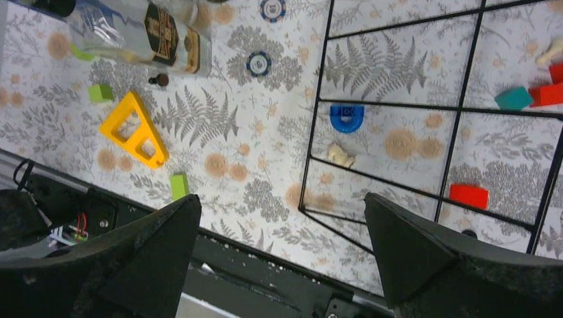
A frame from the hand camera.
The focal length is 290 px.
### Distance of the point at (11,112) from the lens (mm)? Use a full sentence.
In camera coordinates, the point at (11,112) has a depth of 559 mm.

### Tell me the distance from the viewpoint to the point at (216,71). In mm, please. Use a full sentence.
The point at (216,71) lies at roughly 464 mm from the camera.

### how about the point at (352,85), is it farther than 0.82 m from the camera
No.

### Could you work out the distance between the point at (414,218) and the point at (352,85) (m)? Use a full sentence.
The distance from the point at (414,218) to the point at (352,85) is 0.351 m.

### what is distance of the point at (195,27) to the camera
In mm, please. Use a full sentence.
The depth of the point at (195,27) is 462 mm.

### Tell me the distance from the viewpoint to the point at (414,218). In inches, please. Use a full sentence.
The point at (414,218) sits 4.0 in from the camera.

